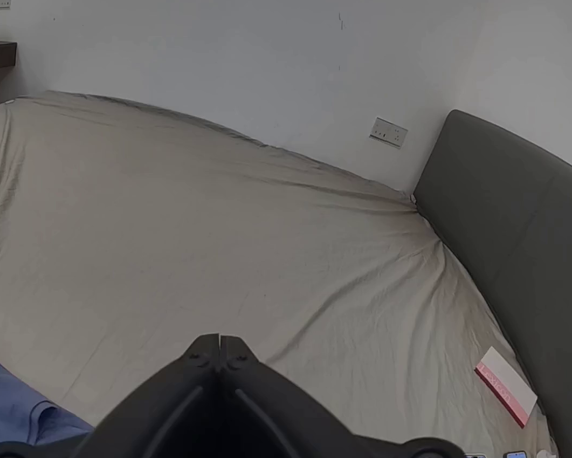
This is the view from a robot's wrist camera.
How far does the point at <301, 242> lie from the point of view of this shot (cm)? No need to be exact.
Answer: 78
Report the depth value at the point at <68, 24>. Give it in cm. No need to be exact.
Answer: 100
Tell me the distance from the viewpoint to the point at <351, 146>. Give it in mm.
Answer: 1448
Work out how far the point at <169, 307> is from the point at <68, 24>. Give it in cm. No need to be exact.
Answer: 151
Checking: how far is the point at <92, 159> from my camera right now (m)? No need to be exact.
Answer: 0.74
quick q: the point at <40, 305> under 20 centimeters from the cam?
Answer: No
